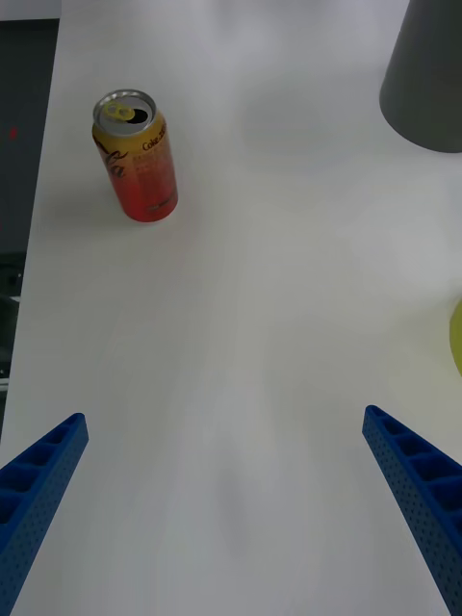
How far away does the gray cup located at x=427, y=78 sit from the point where this was shot? (in centimetres) Round it. Just the number.
41

I need to know which of the point at x=27, y=74 and the point at x=357, y=373 is farther from the camera.
point at x=27, y=74

Determine whether the point at x=324, y=293 is located at a distance greater than 29 centimetres from the camera. (yes/no)
Yes.

The can located at x=138, y=159 — depth? (in centimetres) Round it. Just the number.
33

Under 26 centimetres from the camera, the point at x=316, y=262? (yes/no)
No.

Distance of the point at x=65, y=384 from the lens? (in centimetres) Round it. Just the number.
35

For this image, determine the depth of the point at x=305, y=381. (in centimetres) Round it. Just the number.
36

